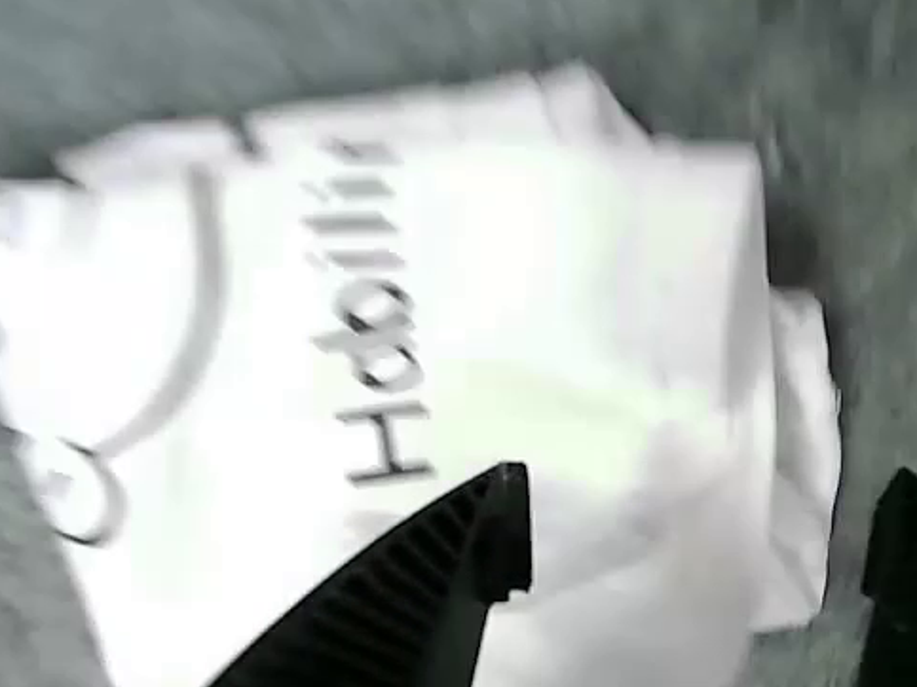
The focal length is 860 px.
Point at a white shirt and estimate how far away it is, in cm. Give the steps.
Position in the image: (452, 319)
Edges: (45, 514), (838, 408)
Span in the image = sqrt((838 - 45)**2 + (514 - 408)**2) = 800 px
True span ~ 18.6 cm
Distance = focal length * true span / span in the image = 860 * 18.6 / 800 = 20.0 cm
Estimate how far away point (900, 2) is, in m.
0.173
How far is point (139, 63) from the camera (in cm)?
17.0
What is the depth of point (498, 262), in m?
0.186
